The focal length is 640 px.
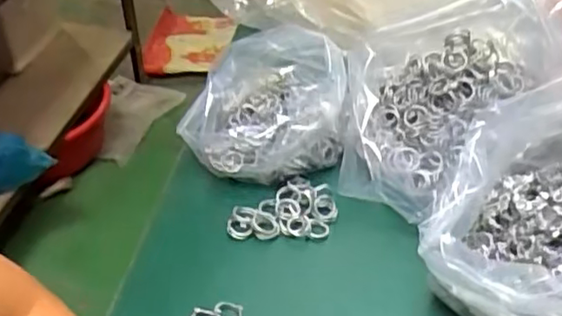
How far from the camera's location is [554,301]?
1.146 feet

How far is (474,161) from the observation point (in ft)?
1.475

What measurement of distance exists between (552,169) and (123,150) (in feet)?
4.527

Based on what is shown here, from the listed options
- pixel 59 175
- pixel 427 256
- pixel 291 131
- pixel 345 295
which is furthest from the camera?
pixel 59 175

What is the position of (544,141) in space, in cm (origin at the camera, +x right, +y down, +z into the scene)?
(19.7, -1.2, 48.1)

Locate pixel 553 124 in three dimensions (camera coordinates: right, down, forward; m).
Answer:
(0.197, -0.024, 0.466)

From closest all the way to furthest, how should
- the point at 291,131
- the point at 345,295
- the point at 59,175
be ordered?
the point at 345,295, the point at 291,131, the point at 59,175

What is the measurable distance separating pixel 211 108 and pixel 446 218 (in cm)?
25.3

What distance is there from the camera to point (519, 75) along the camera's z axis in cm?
58.4

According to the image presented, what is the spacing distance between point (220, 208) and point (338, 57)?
0.570 ft

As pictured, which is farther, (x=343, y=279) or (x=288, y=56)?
(x=288, y=56)

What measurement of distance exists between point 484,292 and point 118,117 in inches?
57.16

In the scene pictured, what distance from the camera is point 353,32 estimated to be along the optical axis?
744mm

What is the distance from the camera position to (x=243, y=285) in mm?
481

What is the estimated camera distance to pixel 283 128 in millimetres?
539

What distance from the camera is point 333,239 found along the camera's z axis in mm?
527

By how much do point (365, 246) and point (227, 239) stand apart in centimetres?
11.3

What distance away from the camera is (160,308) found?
0.456 m

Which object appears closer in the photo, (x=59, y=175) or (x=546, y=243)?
(x=546, y=243)

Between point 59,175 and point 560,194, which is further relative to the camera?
point 59,175

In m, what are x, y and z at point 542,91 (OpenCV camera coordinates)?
(0.178, -0.045, 0.439)

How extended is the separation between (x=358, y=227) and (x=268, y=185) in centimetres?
8.9

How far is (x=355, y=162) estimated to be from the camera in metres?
0.588
